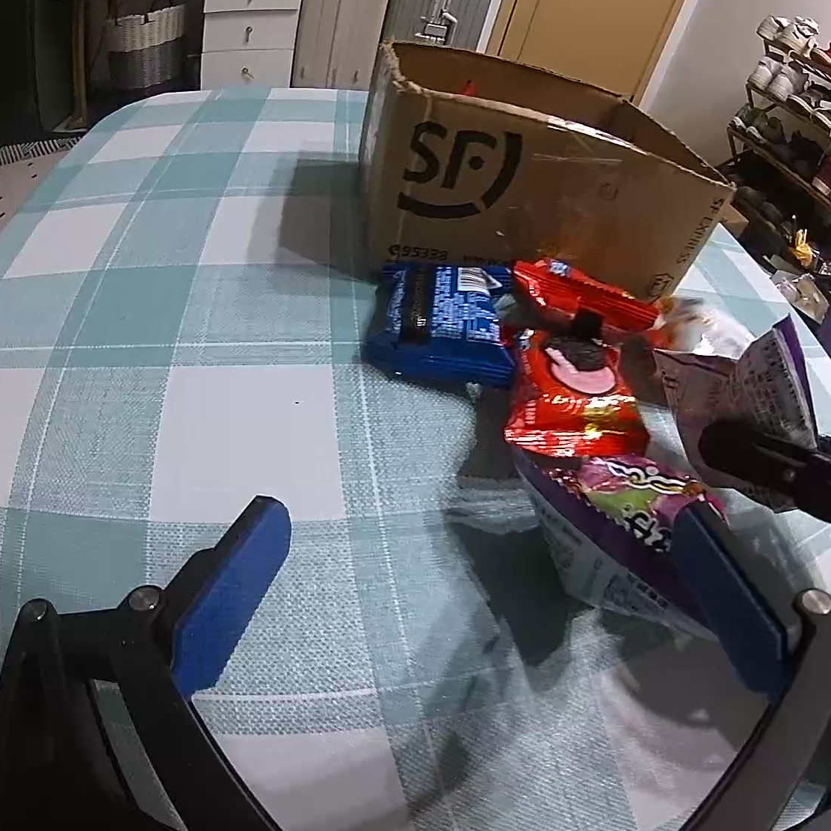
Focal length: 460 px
1. I need the width of the red wafer pack at pixel (x=561, y=289).
2.4 cm
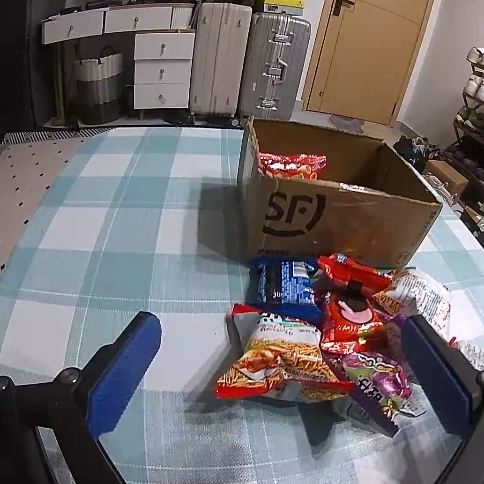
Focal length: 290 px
2. I need the width of the red snack bag at pixel (x=357, y=279).
2.7 cm
